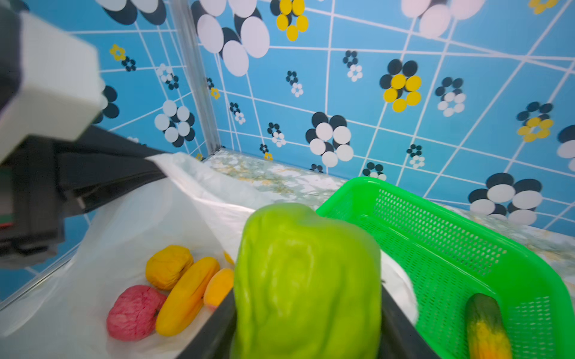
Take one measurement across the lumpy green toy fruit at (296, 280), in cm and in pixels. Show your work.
Real size ≈ 5.5 cm
Edges: (235, 280), (380, 282)
Size in pixels = √((380 - 235)² + (282 - 280)²) = 145 px
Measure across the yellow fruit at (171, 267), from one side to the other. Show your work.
Real size ≈ 6.3 cm
Edges: (155, 254), (181, 276)
Size in pixels = √((181 - 155)² + (276 - 254)²) = 34 px
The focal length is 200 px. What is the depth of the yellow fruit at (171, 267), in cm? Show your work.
Depth = focal length · real size / size in pixels = 200 · 6.3 / 34 = 37.1 cm
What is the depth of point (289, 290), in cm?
6.7
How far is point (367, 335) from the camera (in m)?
0.070
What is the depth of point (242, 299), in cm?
7.2
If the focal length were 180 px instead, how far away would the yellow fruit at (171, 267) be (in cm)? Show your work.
Depth = focal length · real size / size in pixels = 180 · 6.3 / 34 = 33.4 cm
